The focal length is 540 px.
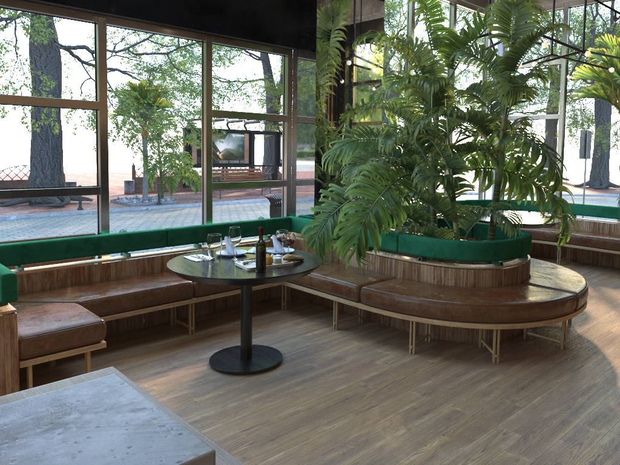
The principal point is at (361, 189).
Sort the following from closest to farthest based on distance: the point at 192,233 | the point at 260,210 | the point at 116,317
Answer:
the point at 116,317 < the point at 192,233 < the point at 260,210

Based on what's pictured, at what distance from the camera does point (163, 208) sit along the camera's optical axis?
16.1 feet

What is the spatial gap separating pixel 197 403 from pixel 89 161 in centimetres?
227

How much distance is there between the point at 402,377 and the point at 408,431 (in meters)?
0.72

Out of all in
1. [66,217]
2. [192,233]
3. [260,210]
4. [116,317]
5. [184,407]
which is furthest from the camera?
[260,210]

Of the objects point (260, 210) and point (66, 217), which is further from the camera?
point (260, 210)

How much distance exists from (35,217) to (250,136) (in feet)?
6.84

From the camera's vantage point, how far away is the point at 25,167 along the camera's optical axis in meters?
4.10

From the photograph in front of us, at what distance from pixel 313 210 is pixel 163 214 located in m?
1.39

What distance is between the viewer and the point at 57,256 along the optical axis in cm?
412

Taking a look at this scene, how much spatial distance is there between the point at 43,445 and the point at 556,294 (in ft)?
13.3

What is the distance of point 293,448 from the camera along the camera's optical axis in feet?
9.28

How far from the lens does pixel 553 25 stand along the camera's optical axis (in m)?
4.38

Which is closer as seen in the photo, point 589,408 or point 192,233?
point 589,408

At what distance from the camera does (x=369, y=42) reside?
606cm

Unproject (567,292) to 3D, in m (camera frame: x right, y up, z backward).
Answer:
(1.66, -0.83, -4.32)

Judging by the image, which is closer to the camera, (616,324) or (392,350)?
(392,350)

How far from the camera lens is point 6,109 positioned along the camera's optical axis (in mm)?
3984

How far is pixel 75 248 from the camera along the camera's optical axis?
4.20 metres

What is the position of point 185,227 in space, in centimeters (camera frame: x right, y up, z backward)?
(-159, -35, -486)

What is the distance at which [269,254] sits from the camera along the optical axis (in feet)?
13.3

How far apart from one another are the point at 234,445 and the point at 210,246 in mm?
1361

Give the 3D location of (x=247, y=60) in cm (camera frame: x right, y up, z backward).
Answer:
(-115, 131, -545)
